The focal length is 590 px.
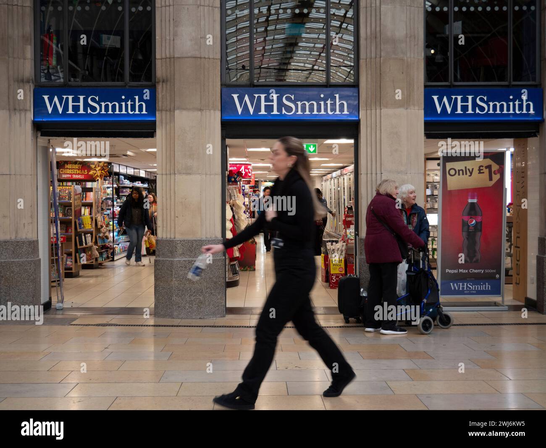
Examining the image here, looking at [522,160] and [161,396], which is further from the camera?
[522,160]

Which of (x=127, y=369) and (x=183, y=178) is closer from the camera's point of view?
(x=127, y=369)

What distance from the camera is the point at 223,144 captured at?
8406mm

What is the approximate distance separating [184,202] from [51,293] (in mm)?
3543

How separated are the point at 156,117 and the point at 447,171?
4196 millimetres

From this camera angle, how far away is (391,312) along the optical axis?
7066 millimetres

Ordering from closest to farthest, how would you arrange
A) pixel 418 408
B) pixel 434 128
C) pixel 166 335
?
pixel 418 408 → pixel 166 335 → pixel 434 128

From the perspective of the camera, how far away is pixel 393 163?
8.12 meters

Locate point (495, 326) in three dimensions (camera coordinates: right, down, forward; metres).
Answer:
(2.86, 1.32, 7.58)

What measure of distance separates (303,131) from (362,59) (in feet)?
4.21

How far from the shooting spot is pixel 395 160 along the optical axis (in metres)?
8.12

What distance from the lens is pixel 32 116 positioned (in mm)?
8266

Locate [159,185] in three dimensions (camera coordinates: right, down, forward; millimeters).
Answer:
(-1562, -531, 8117)

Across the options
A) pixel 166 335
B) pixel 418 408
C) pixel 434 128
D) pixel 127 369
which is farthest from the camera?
pixel 434 128

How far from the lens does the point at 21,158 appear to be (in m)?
8.17

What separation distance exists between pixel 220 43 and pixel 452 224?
4.21 metres

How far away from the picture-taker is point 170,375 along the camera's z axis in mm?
5305

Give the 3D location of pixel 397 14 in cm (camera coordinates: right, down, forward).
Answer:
(172, -287, 812)

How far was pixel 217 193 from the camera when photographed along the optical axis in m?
8.20

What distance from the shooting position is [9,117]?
8102 millimetres

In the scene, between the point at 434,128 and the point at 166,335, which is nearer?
the point at 166,335

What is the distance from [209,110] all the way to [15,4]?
305 cm
